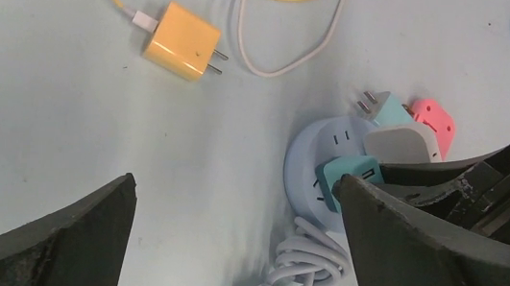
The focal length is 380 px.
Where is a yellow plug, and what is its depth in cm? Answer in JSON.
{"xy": [183, 40], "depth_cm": 25.9}
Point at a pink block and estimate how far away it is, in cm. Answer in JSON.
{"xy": [428, 113], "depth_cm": 37.8}
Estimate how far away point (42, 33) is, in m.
0.245
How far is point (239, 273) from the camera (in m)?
0.297
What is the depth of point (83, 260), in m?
0.101
